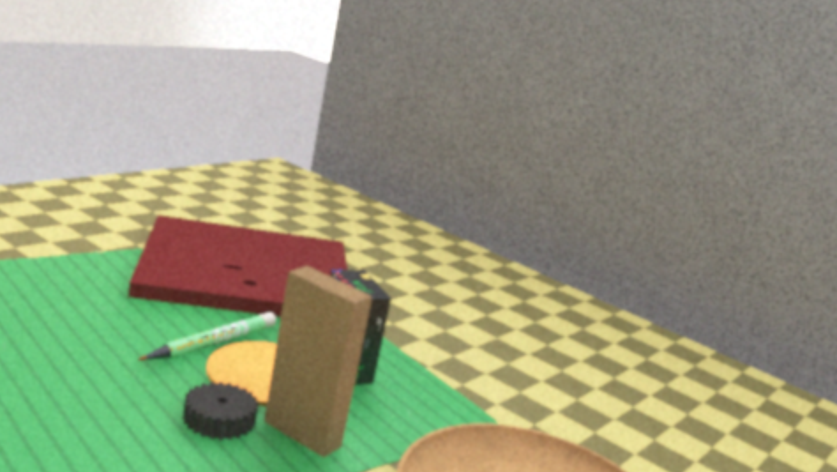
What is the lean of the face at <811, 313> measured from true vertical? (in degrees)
0 degrees
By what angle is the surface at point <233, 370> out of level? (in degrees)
0 degrees
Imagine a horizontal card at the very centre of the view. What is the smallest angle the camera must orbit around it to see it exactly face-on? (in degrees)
71 degrees
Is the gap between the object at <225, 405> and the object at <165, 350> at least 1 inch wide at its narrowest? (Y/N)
Y
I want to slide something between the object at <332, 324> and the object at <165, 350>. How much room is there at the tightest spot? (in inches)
4 inches
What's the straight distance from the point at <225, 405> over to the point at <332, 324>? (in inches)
4 inches
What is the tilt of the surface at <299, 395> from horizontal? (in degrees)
90 degrees
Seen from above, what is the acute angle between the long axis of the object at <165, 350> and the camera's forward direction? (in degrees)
33 degrees
